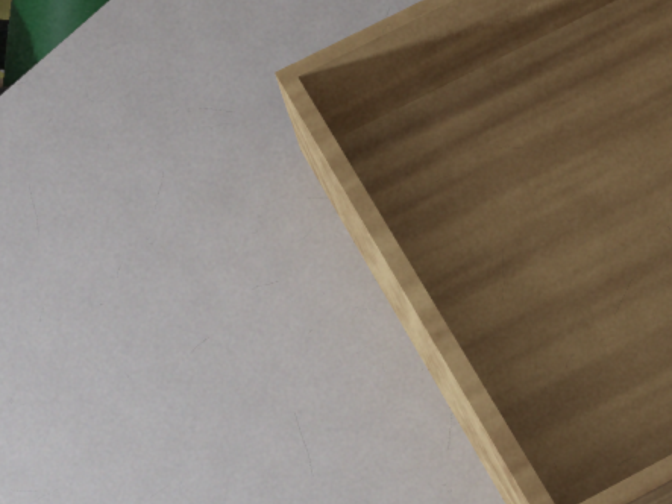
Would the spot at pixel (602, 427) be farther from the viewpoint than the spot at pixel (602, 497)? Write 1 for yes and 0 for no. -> 1
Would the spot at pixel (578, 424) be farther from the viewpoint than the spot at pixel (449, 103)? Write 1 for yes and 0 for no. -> 0
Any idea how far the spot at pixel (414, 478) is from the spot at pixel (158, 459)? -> 5.3cm
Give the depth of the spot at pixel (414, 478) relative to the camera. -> 25.9cm
